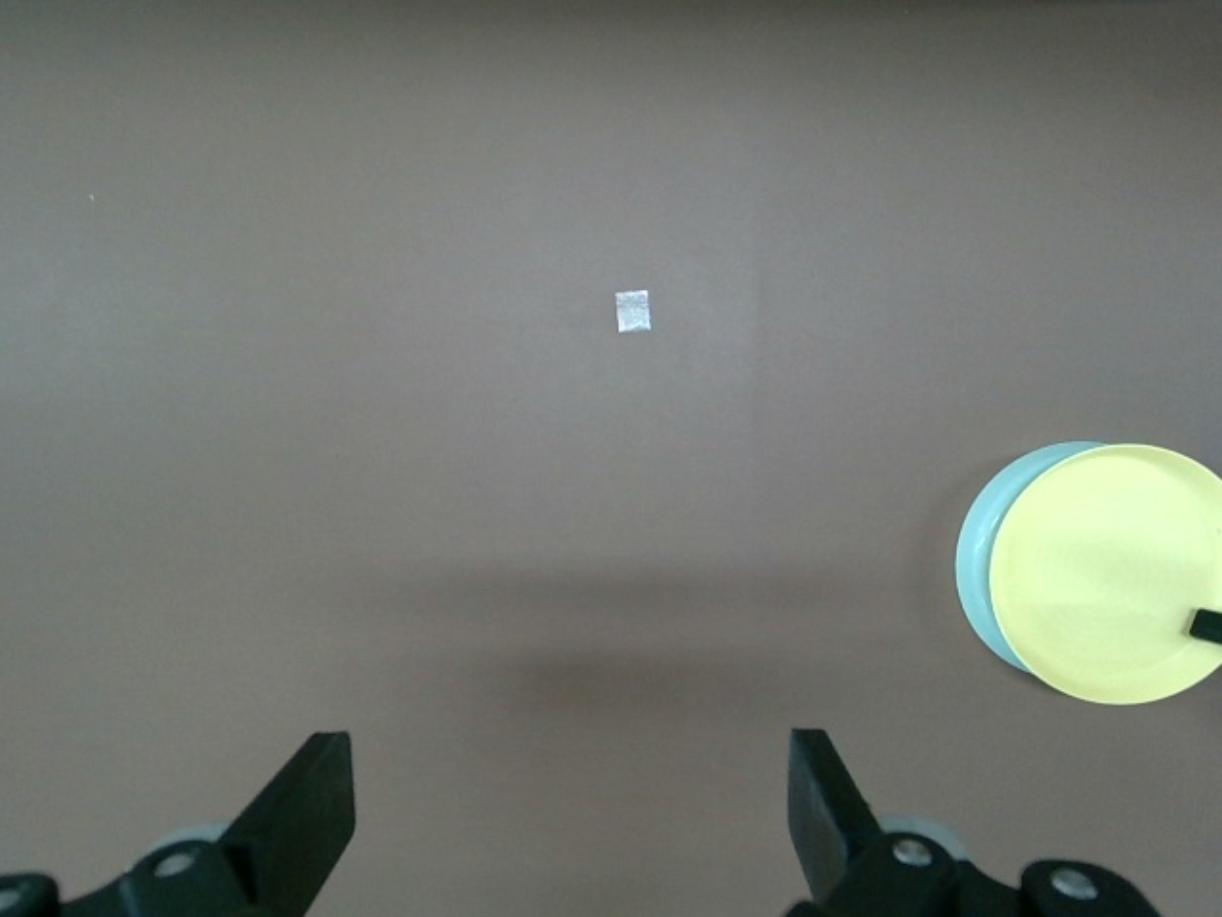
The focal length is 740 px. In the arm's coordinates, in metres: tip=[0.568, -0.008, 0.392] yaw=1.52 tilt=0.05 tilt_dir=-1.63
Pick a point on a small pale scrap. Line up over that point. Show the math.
Small pale scrap: at (632, 308)
Going straight down, the gripper lands at: (630, 503)
Offset right in the picture ~ 0.006 m
Offset up in the picture ~ 0.144 m
Picture right, in the arm's axes = (cos(yaw), sin(yaw)) = (cos(1.52), sin(1.52)) = (0.051, 0.999)
Picture up, in the arm's axes = (-sin(yaw), cos(yaw)) = (-0.999, 0.051)
Move = offset right * picture right + offset up * picture up = 0.006 * (0.051, 0.999) + 0.144 * (-0.999, 0.051) = (-0.144, 0.013) m
New position = tip + move = (0.568, -0.008) + (-0.144, 0.013) = (0.424, 0.005) m
Distance to move = sqrt((-0.144)**2 + 0.013**2) = 0.145 m
Already lined up (within 0.02 m)? 0.145 >= 0.02, so no
